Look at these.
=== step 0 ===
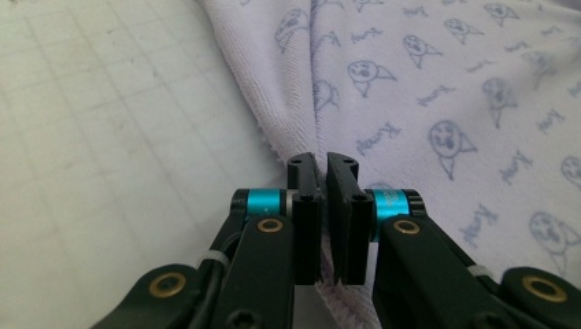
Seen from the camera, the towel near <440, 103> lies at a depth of 17.1cm.
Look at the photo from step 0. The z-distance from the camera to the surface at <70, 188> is 10.8cm.
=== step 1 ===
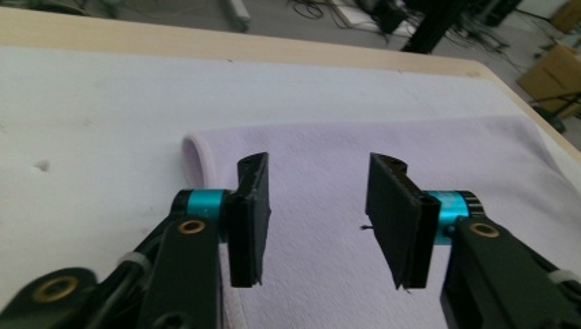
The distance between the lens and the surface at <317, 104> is 24.6cm.
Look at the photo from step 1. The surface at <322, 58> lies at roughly 32.2cm from the camera.
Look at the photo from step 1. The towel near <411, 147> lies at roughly 25.6cm from the camera.
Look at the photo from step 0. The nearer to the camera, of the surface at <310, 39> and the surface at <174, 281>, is the surface at <174, 281>.
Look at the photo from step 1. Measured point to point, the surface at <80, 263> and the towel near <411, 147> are 24.1cm apart.
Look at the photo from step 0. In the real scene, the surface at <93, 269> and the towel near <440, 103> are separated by 18.2cm, point to point.
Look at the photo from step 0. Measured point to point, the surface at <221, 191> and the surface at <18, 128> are 8.4cm apart.
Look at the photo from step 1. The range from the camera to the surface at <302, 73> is 26.9cm.
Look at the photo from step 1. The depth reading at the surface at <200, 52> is 24.9cm.
